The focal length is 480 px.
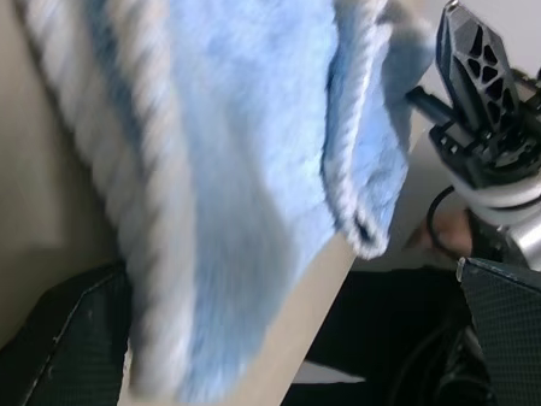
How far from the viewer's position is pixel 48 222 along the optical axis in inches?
3.15

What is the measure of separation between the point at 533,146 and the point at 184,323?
8.86 inches

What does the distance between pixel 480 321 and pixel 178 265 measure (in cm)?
6.1

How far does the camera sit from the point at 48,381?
59 mm

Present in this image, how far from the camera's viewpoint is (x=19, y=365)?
0.191ft

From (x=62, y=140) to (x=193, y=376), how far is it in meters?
0.05

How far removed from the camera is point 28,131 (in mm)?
77

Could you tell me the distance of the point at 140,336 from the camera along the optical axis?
0.273ft

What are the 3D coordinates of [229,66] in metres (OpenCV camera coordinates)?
(-0.010, -0.033, 0.116)

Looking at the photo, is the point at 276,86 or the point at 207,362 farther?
the point at 276,86

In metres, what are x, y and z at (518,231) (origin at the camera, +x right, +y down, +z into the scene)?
(0.146, 0.017, 0.286)

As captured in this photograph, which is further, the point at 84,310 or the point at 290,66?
the point at 290,66

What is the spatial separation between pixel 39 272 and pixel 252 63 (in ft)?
0.25

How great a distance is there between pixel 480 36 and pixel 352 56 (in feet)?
0.23

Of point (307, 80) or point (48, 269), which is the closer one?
point (48, 269)

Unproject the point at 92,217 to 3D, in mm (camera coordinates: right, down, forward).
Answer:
(-34, 3, 89)

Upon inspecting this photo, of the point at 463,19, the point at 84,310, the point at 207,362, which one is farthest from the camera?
the point at 463,19

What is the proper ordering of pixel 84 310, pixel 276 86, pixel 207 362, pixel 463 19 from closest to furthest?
pixel 84 310 → pixel 207 362 → pixel 276 86 → pixel 463 19

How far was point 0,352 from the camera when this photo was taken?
2.39 inches

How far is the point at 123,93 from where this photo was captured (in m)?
0.08

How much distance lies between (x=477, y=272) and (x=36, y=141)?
0.09 meters

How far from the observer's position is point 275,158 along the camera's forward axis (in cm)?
13.9

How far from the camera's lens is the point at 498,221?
28.4 cm
